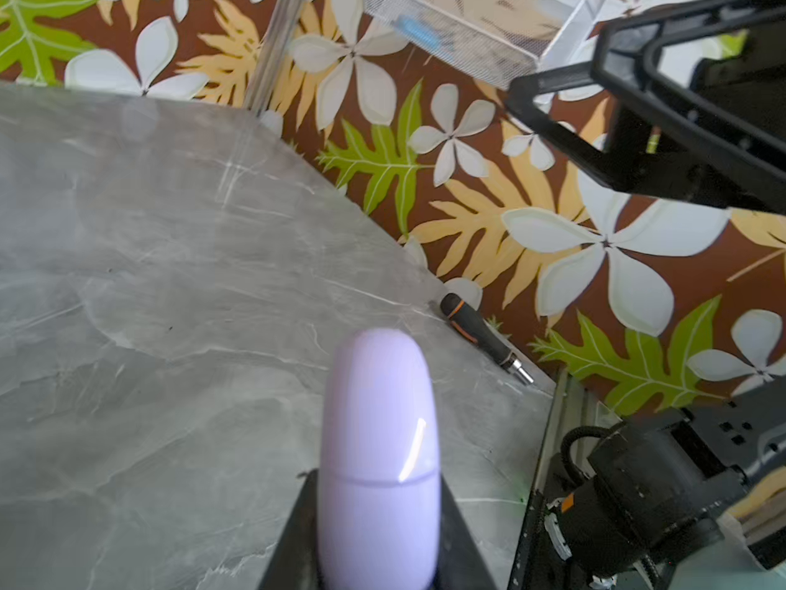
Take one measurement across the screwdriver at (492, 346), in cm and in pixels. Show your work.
True span ≈ 15.8 cm
Edge pixels: (443, 297), (530, 384)
Apparent span = √((530 − 443)² + (384 − 297)²) = 123 px
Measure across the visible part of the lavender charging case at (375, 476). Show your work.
True span ≈ 1.9 cm
Edge pixels: (319, 476), (439, 478)
Apparent span = √((439 − 319)² + (478 − 476)²) = 120 px
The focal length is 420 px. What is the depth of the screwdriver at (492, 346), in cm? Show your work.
Distance from the camera = focal length × true span ÷ apparent span = 420 × 15.8 ÷ 123 = 54.0 cm
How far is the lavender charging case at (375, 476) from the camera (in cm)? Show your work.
Distance from the camera = focal length × true span ÷ apparent span = 420 × 1.9 ÷ 120 = 6.7 cm
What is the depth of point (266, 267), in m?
0.475
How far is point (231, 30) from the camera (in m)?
0.724
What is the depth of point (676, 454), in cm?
31.9
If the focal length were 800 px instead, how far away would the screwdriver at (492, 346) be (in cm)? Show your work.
Distance from the camera = focal length × true span ÷ apparent span = 800 × 15.8 ÷ 123 = 102.8 cm
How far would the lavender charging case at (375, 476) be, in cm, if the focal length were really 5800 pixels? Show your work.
Distance from the camera = focal length × true span ÷ apparent span = 5800 × 1.9 ÷ 120 = 91.8 cm
